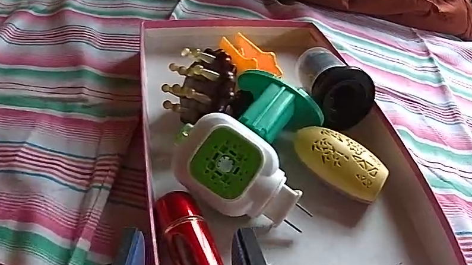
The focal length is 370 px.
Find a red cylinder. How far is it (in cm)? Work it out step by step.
Pixel: (194, 260)
Edge pixels: (171, 260), (213, 242)
Apparent size = √((213 − 171)² + (260 − 242)²) = 46 px
Physical size ≈ 2.5 cm
Depth = focal length × physical size / apparent size = 370 × 2.5 / 46 = 20.1 cm
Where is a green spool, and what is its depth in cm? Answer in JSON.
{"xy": [276, 106], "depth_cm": 25.4}
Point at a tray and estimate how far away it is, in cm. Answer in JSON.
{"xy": [427, 195], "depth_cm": 21.1}
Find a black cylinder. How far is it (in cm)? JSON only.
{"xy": [341, 88], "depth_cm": 26.9}
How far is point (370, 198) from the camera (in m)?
0.223
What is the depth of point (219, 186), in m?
0.205
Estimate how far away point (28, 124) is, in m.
0.289
